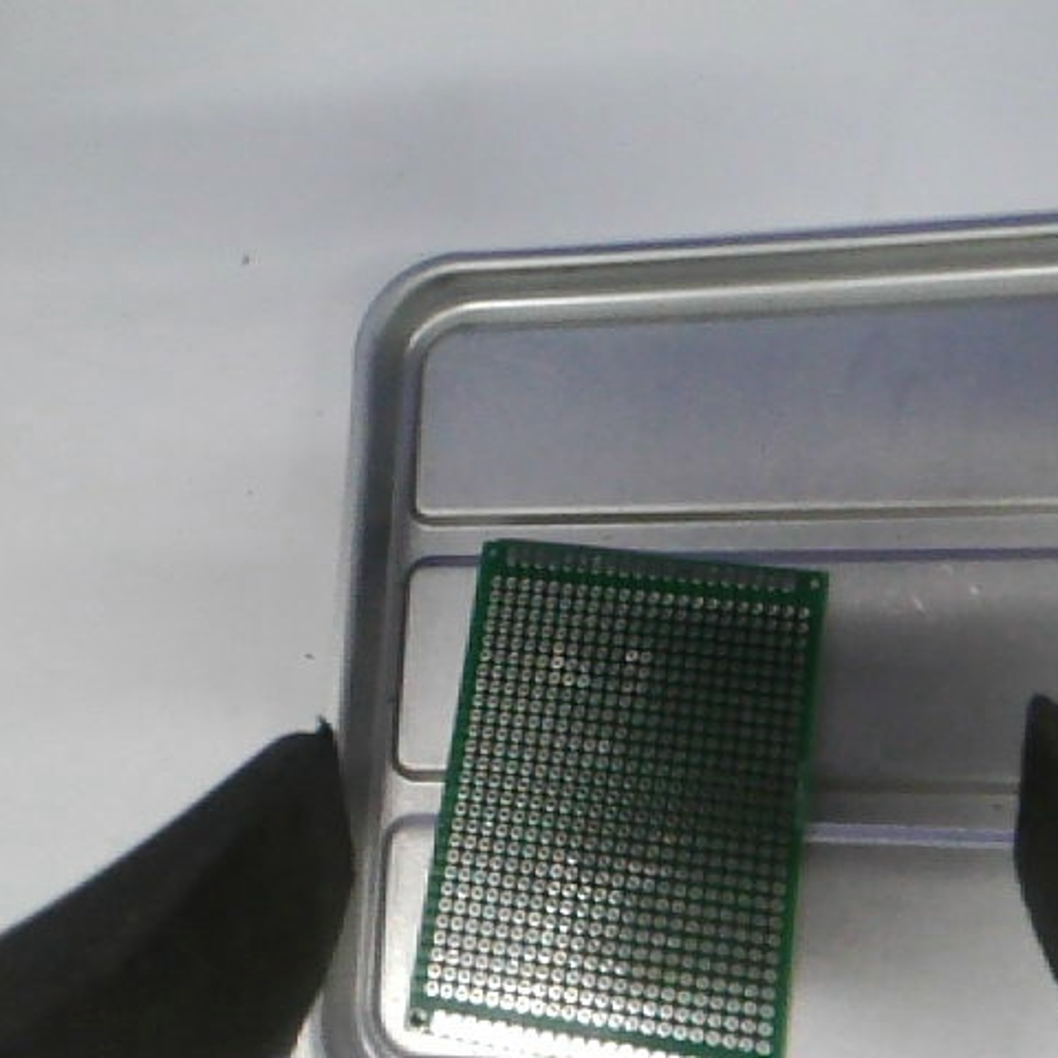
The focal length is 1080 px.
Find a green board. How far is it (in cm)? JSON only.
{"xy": [620, 821], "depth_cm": 17.8}
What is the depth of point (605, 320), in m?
0.199
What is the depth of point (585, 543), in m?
0.190
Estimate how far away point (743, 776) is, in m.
0.176
